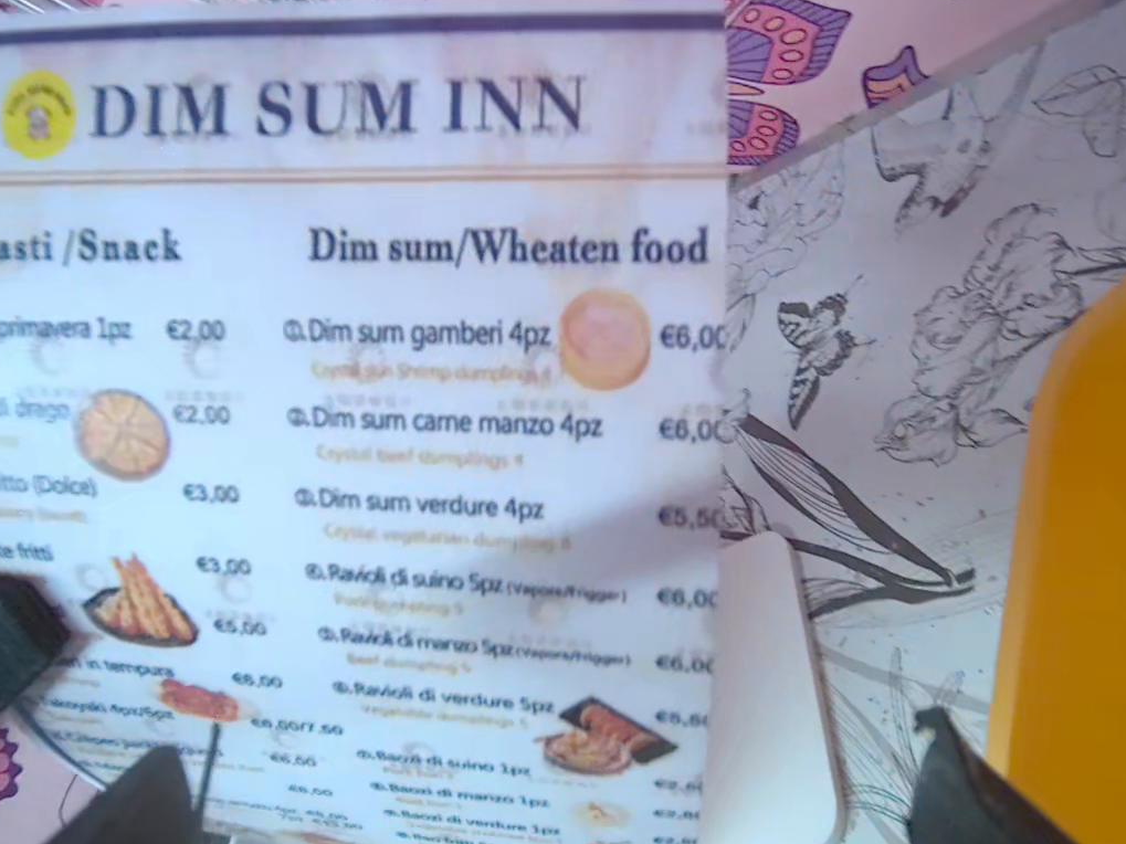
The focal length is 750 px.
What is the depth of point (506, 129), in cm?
9.7
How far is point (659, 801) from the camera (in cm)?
13.2
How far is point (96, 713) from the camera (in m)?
0.147
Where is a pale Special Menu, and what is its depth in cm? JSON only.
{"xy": [290, 277], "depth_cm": 10.8}
